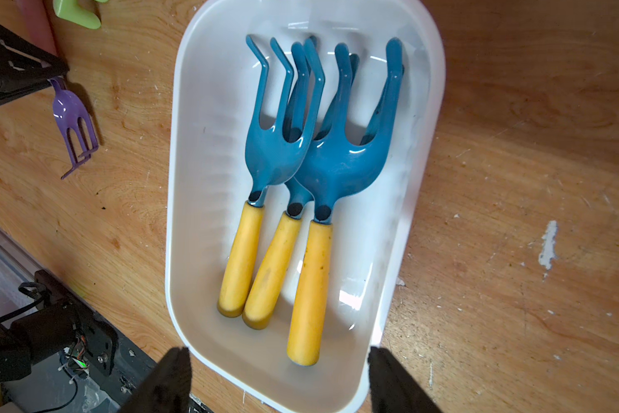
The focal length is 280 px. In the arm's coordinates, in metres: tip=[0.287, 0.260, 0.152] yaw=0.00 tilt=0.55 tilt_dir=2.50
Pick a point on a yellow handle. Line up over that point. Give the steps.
Yellow handle: pixel (313, 280)
Where the gripper would land: (364, 252)
Offset right in the image ≈ -0.029 m
Offset up in the image ≈ -0.015 m
Image right, in the arm's axes = (cos(yaw), sin(yaw)) = (cos(0.00), sin(0.00)) = (1.000, 0.000)
Image up, in the arm's axes = (-sin(yaw), cos(yaw)) = (0.000, 1.000)
Move = offset right * image right + offset up * image up = -0.029 * (1.000, 0.000) + (-0.015) * (0.000, 1.000) = (-0.029, -0.015) m
Target = tip + move = (0.287, 0.260) + (-0.029, -0.015) = (0.258, 0.245) m
Length of the move = sqrt((-0.029)^2 + (-0.015)^2) = 0.033 m
Already lined up (within 0.02 m)? 0.033 >= 0.02, so no
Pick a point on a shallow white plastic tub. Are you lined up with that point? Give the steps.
Shallow white plastic tub: pixel (358, 11)
Where the gripper would land: (364, 252)
Offset right in the image ≈ 0.000 m
Offset up in the image ≈ 0.139 m
Image right, in the arm's axes = (cos(yaw), sin(yaw)) = (cos(0.00), sin(0.00)) = (1.000, 0.000)
Image up, in the arm's axes = (-sin(yaw), cos(yaw)) = (0.000, 1.000)
Move = offset right * image right + offset up * image up = 0.000 * (1.000, 0.000) + 0.139 * (0.000, 1.000) = (0.000, 0.139) m
Target = tip + move = (0.287, 0.260) + (0.000, 0.139) = (0.287, 0.399) m
Length of the move = sqrt(0.000^2 + 0.139^2) = 0.139 m
Lined up (within 0.02 m)? 0.139 >= 0.02, so no
